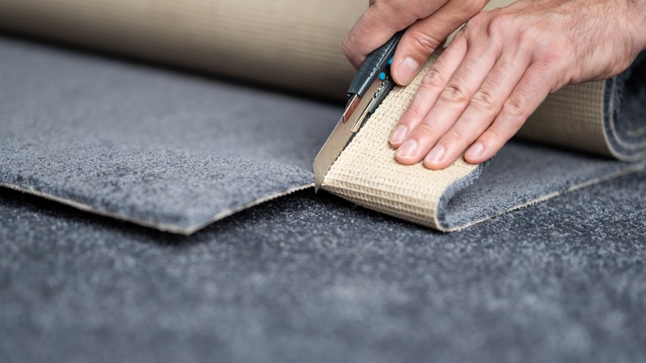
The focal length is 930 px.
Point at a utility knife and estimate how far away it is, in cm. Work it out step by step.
Pixel: (358, 105)
Edge pixels: (315, 188), (402, 31)
Apparent span = √((402 - 315)² + (188 - 31)²) = 179 px
Actual span ≈ 12.5 cm
Distance = focal length · actual span / apparent span = 930 · 12.5 / 179 = 64.9 cm
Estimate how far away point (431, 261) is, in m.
0.551
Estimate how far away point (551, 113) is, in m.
0.757
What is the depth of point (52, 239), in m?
0.554
